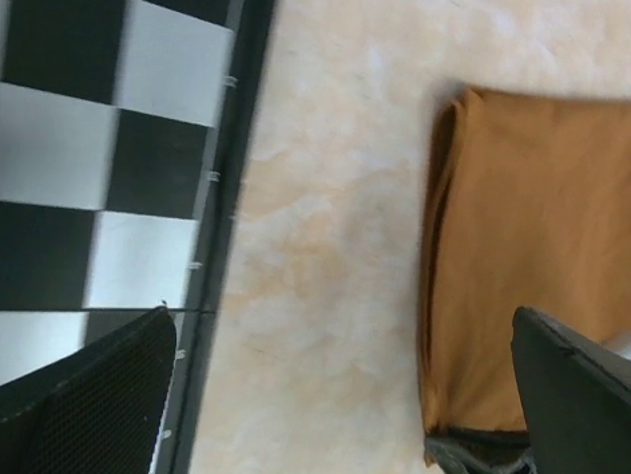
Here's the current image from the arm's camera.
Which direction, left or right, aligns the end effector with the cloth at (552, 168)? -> right
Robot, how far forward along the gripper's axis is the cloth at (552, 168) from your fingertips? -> approximately 7.6in
